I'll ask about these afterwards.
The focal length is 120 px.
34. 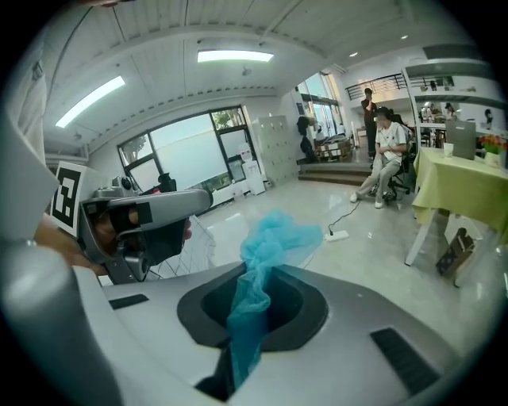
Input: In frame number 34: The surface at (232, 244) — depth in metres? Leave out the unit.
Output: 1.46
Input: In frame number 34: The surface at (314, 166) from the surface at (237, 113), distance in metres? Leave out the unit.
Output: 2.63
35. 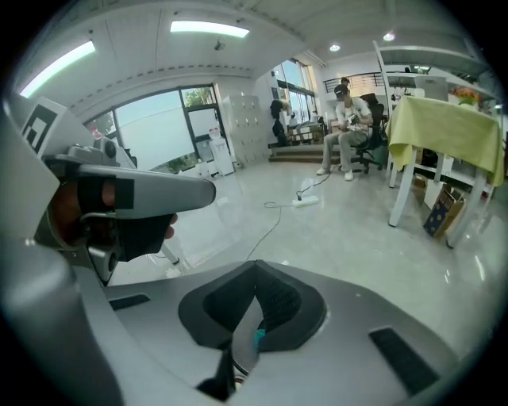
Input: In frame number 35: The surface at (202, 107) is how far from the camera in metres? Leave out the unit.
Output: 2.49
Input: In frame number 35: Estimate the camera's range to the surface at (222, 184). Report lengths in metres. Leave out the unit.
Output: 2.07
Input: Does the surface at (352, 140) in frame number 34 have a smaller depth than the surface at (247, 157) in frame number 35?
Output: No
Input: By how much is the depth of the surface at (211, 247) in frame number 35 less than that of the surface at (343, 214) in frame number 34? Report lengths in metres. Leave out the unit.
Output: 0.52
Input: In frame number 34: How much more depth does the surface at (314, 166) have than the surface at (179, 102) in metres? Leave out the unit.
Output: 1.12
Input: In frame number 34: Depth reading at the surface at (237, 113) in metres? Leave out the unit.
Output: 2.94
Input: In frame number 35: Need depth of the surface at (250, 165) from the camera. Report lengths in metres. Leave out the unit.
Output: 3.06
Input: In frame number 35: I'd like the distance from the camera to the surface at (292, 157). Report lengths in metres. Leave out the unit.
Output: 2.53
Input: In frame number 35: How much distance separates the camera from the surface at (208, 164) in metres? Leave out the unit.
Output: 2.88
